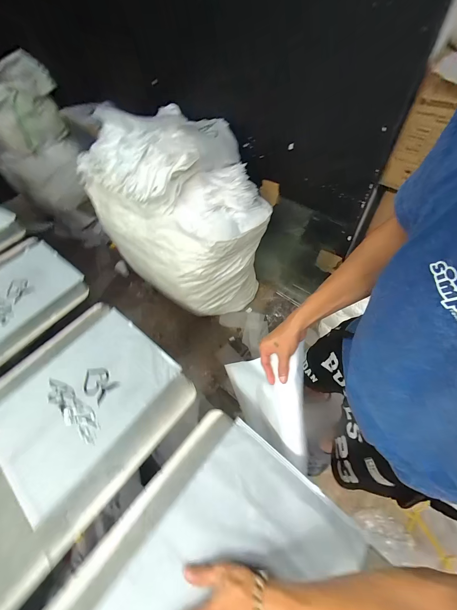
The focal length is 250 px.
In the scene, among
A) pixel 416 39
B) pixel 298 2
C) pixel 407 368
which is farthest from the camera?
pixel 416 39

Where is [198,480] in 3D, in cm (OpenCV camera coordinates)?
(-5.6, 33.1, 47.4)

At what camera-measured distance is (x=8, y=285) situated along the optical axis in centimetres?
78.9

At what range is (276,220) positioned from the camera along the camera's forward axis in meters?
1.558

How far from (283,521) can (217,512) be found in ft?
0.379

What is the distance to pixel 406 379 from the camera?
30.5 centimetres

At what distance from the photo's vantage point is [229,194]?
1160mm

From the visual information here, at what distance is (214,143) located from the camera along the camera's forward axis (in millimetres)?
1123

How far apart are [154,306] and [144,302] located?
0.068m

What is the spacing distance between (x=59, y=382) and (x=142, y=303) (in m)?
1.100

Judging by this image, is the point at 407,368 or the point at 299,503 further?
the point at 299,503

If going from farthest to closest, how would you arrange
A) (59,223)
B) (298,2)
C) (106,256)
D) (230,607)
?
(59,223)
(106,256)
(298,2)
(230,607)

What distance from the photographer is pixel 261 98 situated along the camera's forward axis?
1197mm

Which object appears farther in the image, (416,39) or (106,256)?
(106,256)

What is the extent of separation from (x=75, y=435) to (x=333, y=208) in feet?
4.100

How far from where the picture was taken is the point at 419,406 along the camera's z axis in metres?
0.299

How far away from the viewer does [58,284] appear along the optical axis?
77.7 centimetres

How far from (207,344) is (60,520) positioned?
100.0 centimetres

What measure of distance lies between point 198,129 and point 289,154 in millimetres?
436

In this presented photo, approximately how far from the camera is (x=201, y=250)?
113.7 centimetres

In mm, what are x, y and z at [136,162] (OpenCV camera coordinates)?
(-370, -572, 1013)

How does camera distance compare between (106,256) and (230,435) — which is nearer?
(230,435)

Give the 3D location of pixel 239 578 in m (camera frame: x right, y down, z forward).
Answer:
(0.016, 0.399, 0.367)
